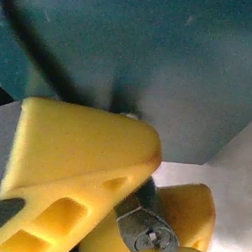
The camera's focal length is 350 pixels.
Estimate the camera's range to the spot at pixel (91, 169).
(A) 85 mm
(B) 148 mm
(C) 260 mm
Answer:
(A) 85 mm
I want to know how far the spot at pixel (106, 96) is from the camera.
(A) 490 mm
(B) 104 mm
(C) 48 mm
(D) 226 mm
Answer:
(B) 104 mm
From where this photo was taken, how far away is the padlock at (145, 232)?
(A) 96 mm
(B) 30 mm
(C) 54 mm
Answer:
(A) 96 mm
